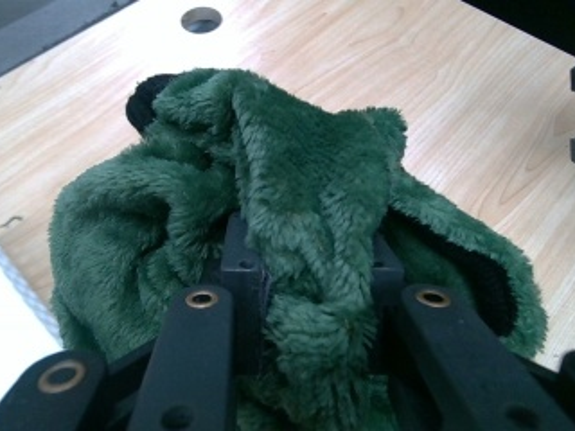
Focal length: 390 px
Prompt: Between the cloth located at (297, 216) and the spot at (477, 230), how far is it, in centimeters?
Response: Straight line: 4.2 centimeters.

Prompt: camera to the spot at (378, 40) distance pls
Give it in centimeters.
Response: Roughly 45.0 centimeters from the viewpoint.

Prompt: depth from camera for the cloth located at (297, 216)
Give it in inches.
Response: Looks like 3.2 inches.

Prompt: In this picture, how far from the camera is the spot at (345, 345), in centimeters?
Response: Roughly 7.6 centimeters.

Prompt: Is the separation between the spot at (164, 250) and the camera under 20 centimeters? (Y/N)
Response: Y

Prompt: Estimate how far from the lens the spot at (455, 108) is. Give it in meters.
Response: The depth is 0.407 meters.

